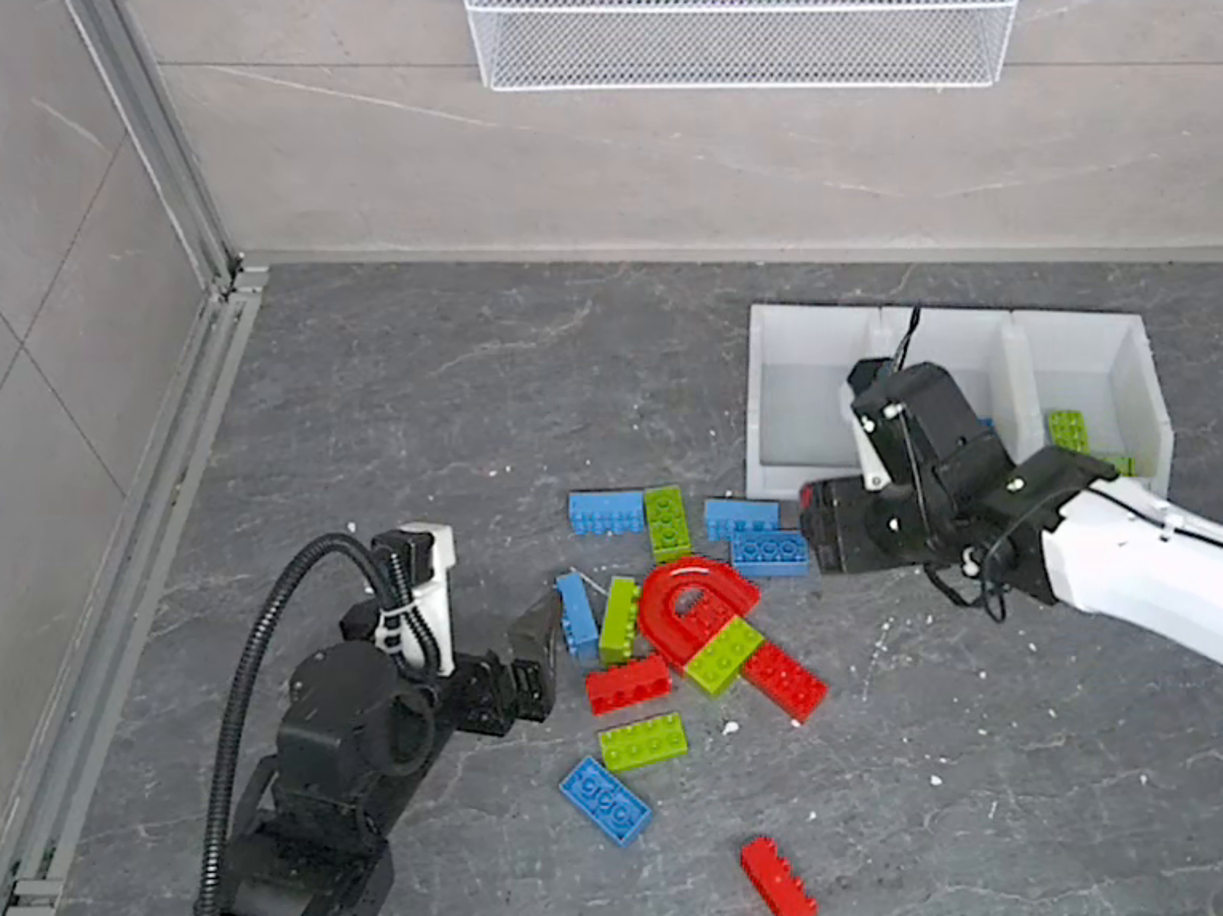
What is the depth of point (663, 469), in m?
1.07
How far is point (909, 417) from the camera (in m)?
0.70
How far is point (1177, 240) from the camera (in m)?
1.26
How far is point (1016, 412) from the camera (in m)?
1.02
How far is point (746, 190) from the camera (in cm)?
120.4
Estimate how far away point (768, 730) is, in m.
0.91
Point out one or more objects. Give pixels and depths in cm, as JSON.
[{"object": "red lego", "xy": [795, 688], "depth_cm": 91.5}, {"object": "blue lego left upright", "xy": [583, 631], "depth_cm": 93.2}, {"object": "green lego under arch", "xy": [725, 656], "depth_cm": 93.0}, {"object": "red arch lego piece", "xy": [684, 605], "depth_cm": 97.3}, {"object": "green lego", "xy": [666, 508], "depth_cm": 101.7}, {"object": "red lego", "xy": [637, 679], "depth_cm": 91.9}]
